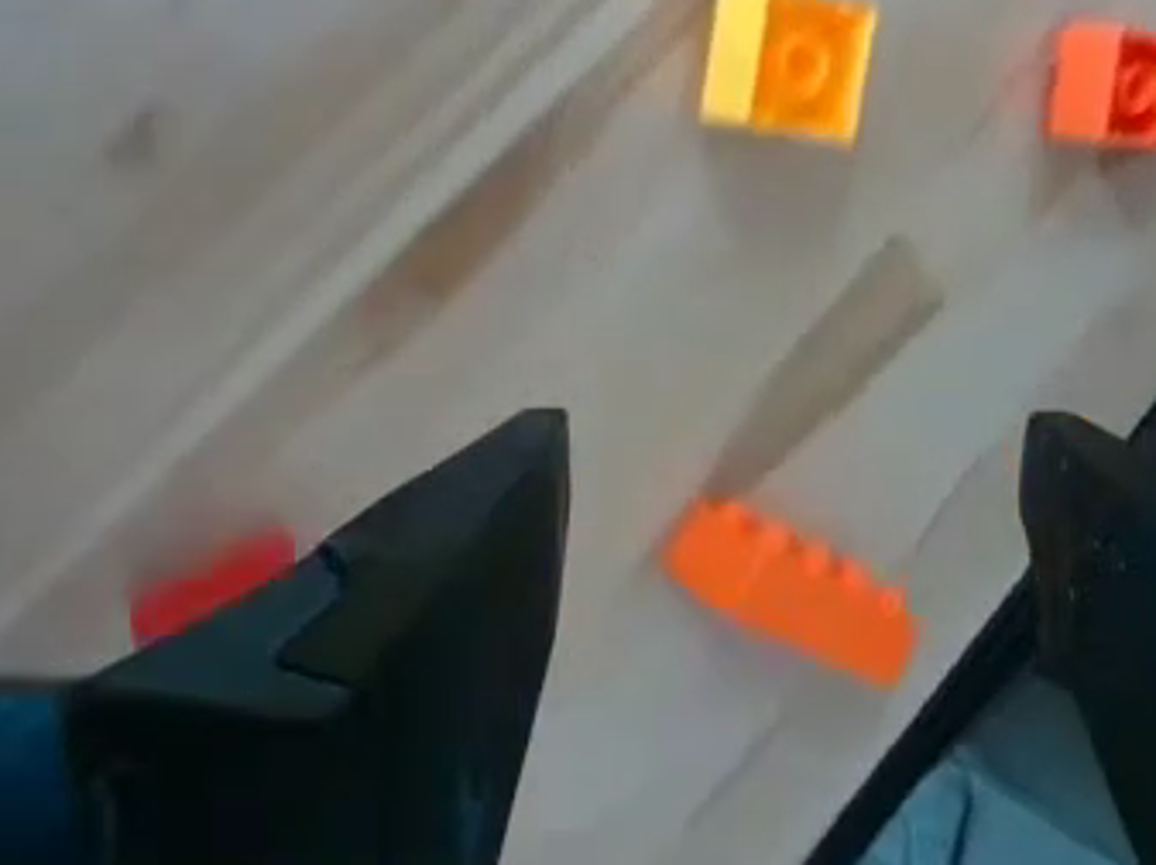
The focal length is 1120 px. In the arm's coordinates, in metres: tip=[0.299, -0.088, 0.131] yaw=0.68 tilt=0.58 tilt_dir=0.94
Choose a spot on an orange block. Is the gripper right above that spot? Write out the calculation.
Orange block: pixel (756, 571)
Where the gripper would land: (383, 242)
Offset right in the image ≈ 0.081 m
Offset up in the image ≈ -0.089 m
Image right, in the arm's axes = (cos(yaw), sin(yaw)) = (cos(0.68), sin(0.68)) = (0.778, 0.629)
Image up, in the arm's axes = (-sin(yaw), cos(yaw)) = (-0.629, 0.778)
Move = offset right × image right + offset up × image up = 0.081 × (0.778, 0.629) + (-0.089) × (-0.629, 0.778) = (0.119, -0.018) m
Goal = tip + move = (0.299, -0.088) + (0.119, -0.018) = (0.418, -0.106) m
Length of the move = √(0.119² + (-0.018)²) = 0.120 m
Lined up (within 0.02 m)? 0.120 ≥ 0.02, so no
